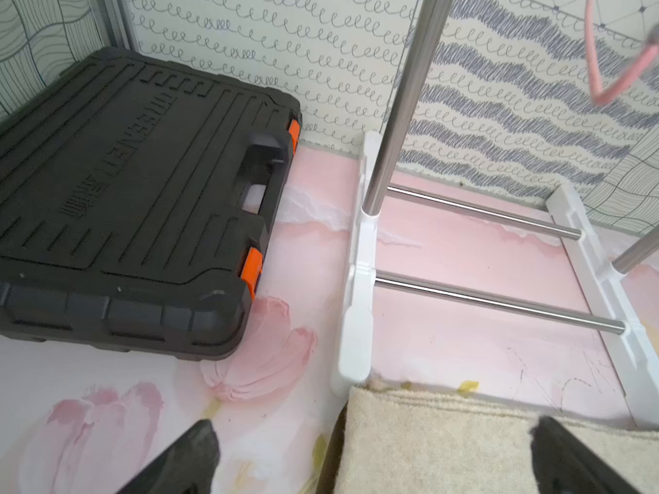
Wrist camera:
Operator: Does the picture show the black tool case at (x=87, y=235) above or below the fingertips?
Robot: Above
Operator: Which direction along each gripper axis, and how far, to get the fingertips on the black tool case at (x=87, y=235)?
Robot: 246 mm left, then 26 mm down, then 192 mm forward
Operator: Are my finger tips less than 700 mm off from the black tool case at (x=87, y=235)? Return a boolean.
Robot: True
